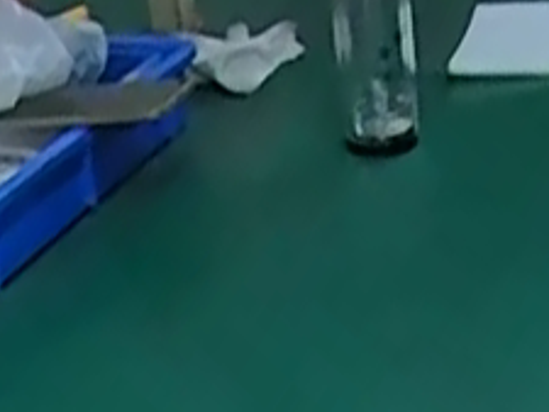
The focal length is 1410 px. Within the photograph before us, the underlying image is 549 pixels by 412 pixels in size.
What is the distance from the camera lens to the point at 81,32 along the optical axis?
4.381 ft

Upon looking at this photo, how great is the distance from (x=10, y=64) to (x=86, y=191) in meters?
0.13

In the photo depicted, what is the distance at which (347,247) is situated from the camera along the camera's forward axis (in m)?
1.18

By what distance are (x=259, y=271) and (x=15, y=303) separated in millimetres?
217

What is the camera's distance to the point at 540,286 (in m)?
0.99

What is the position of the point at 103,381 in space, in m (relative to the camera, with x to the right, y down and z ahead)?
(-0.115, 0.119, 0.952)

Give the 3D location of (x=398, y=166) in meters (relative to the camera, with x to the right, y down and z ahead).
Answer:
(0.108, -0.034, 1.216)

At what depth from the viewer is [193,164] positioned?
4.202ft

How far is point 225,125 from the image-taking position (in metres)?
1.29

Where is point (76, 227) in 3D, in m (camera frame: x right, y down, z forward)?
(-0.171, 0.019, 1.226)

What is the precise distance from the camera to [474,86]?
1348mm

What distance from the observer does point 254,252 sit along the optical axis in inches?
47.77

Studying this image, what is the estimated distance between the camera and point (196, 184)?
127.2cm

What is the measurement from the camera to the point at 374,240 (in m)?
1.18
